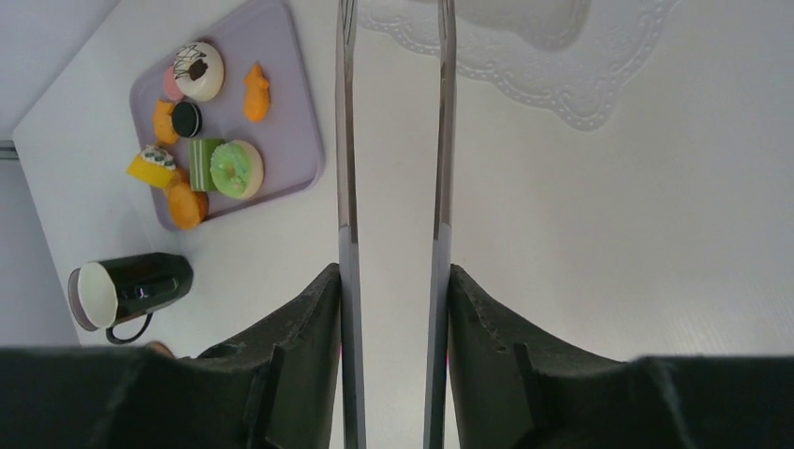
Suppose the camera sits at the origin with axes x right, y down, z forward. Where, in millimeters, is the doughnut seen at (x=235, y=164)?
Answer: (-188, -69, 458)
